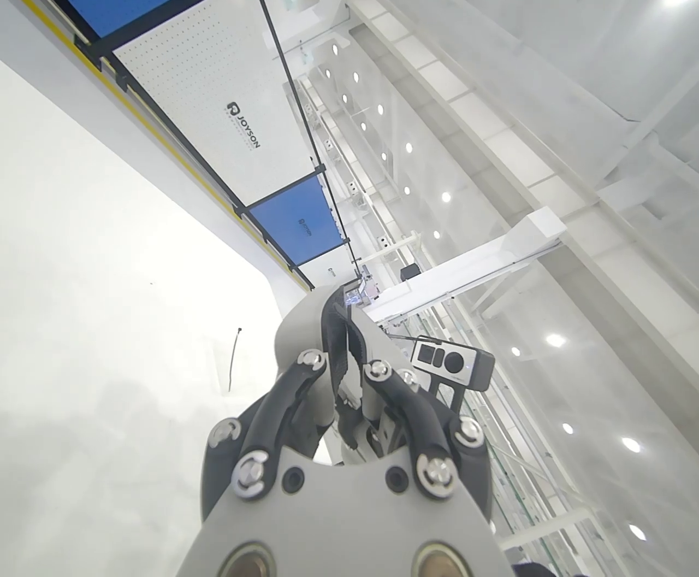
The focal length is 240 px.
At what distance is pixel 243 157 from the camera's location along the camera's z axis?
5.401ft

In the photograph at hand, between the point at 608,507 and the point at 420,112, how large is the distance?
6141mm

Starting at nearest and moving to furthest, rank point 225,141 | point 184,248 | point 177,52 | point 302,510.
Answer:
point 302,510 < point 184,248 < point 177,52 < point 225,141

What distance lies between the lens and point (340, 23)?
13.281ft

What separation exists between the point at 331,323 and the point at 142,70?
5.896 ft

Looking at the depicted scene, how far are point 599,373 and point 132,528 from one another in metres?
4.057

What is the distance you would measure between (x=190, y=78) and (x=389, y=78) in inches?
159.55

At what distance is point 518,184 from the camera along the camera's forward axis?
100.71 inches

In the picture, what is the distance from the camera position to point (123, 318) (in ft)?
0.861

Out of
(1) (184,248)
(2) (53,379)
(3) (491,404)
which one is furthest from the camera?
(3) (491,404)

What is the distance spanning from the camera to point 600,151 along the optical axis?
2146 mm

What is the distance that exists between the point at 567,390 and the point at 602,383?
0.558 meters

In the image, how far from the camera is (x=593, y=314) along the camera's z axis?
2.539 m

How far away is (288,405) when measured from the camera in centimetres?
7.5

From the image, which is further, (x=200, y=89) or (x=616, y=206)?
(x=616, y=206)

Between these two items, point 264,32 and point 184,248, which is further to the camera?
point 264,32

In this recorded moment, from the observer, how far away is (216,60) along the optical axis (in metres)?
1.231

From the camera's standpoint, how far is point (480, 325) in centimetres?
439.4

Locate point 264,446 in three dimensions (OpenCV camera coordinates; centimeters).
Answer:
(-2.0, 4.2, 6.4)

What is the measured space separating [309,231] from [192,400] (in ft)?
7.270

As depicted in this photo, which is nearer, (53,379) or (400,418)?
(400,418)

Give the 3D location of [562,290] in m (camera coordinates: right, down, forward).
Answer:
(2.555, 0.006, 2.795)

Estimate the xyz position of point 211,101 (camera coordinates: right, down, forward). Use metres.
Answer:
(-0.712, -1.044, 1.354)
